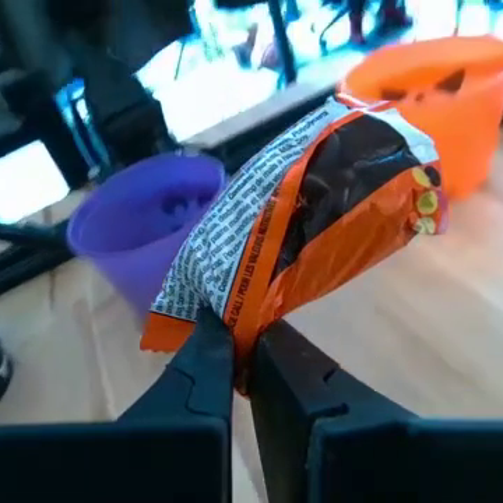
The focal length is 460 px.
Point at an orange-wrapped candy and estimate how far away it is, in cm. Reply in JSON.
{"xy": [320, 222], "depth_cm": 9.0}
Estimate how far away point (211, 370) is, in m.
0.073
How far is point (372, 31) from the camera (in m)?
2.999
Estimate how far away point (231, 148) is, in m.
0.647
